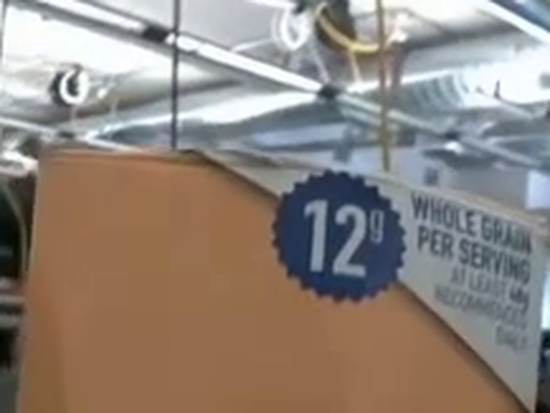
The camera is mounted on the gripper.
How far is the spot at x=363, y=19 away from the spot at x=389, y=361, in metres? -> 4.81 metres
Compare the depth of the spot at x=307, y=135 and the spot at x=8, y=361. Which is farther? -> the spot at x=307, y=135
Estimate the distance between the camera and the spot at x=498, y=49. I need it in metres. -> 4.75 metres
Calculate the distance from the spot at x=498, y=49 to the spot at x=530, y=122. I need it in metres. -> 0.71 metres
Which is closest to the camera between the spot at x=389, y=361 and the spot at x=530, y=122? -> the spot at x=389, y=361
Distance of the spot at x=363, y=19 from the lens, in metres? -> 4.74 metres
Please report the distance between the lens and the spot at x=325, y=381. I need it in metres. -> 0.08 metres
If I drew a straight line from the spot at x=8, y=361 to the spot at x=325, y=381, how long would it be, in metres? -> 2.76 metres
